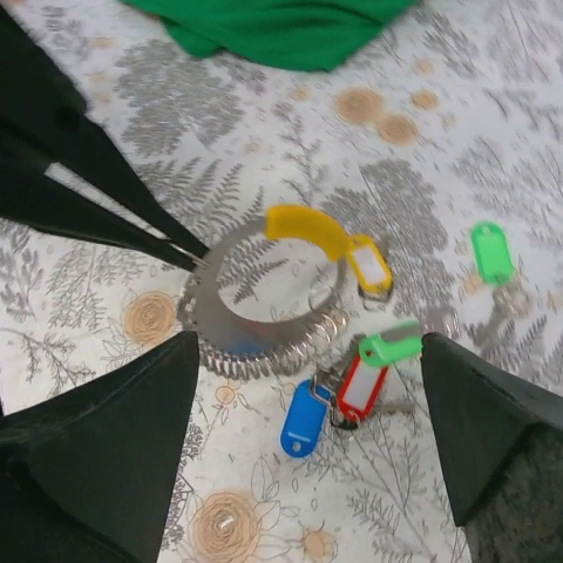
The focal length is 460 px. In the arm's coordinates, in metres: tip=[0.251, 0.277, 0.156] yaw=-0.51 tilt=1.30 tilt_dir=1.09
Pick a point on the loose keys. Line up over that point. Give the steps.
Loose keys: at (361, 385)
Going straight down, the gripper lands at: (338, 414)
Gap right in the image: about 0.015 m
Gap up in the image: about 0.018 m
Image right, in the arm's axes = (cos(yaw), sin(yaw)) = (cos(-0.51), sin(-0.51)) = (0.873, -0.488)
Image up, in the arm's axes = (-sin(yaw), cos(yaw)) = (0.488, 0.873)
Move = gap right * image right + gap up * image up = 0.015 * (0.873, -0.488) + 0.018 * (0.488, 0.873) = (0.022, 0.008) m
Goal = tip + move = (0.251, 0.277) + (0.022, 0.008) = (0.273, 0.285) m
Distance to move = sqrt(0.022^2 + 0.008^2) = 0.023 m
Lined up before the move (within 0.02 m)? 0.023 >= 0.02, so no
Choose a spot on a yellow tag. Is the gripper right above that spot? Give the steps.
Yellow tag: at (371, 265)
Going straight down, the gripper lands at: (338, 414)
Gap right in the image: about 0.025 m
Gap up in the image: about 0.099 m
Image right, in the arm's axes = (cos(yaw), sin(yaw)) = (cos(-0.51), sin(-0.51)) = (0.873, -0.488)
Image up, in the arm's axes = (-sin(yaw), cos(yaw)) = (0.488, 0.873)
Move = gap right * image right + gap up * image up = 0.025 * (0.873, -0.488) + 0.099 * (0.488, 0.873) = (0.070, 0.074) m
Goal = tip + move = (0.251, 0.277) + (0.070, 0.074) = (0.321, 0.351) m
Distance to move = sqrt(0.070^2 + 0.074^2) = 0.102 m
Lined up (within 0.02 m)? 0.102 >= 0.02, so no
